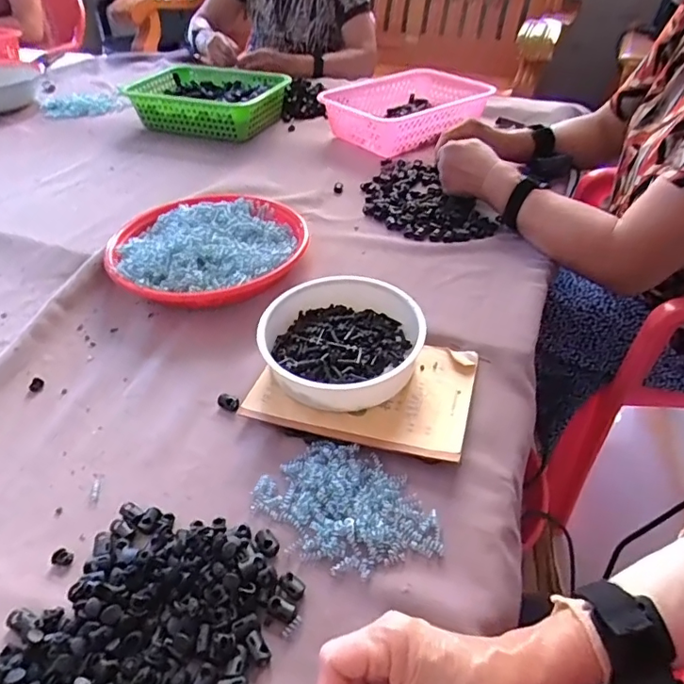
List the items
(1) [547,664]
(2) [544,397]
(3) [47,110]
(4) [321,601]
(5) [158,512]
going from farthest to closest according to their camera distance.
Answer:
(3) [47,110] > (2) [544,397] > (5) [158,512] > (4) [321,601] > (1) [547,664]

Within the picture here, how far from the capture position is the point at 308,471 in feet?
1.475

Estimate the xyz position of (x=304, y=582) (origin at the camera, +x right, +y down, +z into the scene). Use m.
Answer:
(-0.027, 0.176, 0.383)

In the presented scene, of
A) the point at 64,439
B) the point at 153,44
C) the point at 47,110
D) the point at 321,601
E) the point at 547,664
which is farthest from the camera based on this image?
the point at 153,44

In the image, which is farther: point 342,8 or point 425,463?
point 342,8

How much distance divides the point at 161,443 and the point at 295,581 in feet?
0.629

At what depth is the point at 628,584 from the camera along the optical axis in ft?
1.033

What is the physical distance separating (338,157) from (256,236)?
34.4 centimetres

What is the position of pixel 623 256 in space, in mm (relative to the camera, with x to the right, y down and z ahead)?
(351, -106, 652)

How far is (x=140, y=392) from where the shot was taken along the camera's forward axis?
541mm

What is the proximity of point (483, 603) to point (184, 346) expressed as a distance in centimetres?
39.1

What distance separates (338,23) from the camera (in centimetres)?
131.8

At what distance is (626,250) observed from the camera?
64.4 centimetres

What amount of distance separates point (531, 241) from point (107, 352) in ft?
1.822

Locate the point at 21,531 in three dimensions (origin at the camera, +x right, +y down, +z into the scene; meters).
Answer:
(-0.260, 0.154, 0.424)

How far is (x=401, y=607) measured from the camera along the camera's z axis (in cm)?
37.1

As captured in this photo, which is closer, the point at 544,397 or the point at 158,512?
the point at 158,512

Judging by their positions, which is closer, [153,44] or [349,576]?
[349,576]

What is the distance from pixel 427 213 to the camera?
0.755m

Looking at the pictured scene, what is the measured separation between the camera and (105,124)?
1.049 metres

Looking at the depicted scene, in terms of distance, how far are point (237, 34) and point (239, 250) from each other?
1.115 metres

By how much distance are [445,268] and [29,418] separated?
502mm

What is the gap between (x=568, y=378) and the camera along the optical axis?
82.6 centimetres
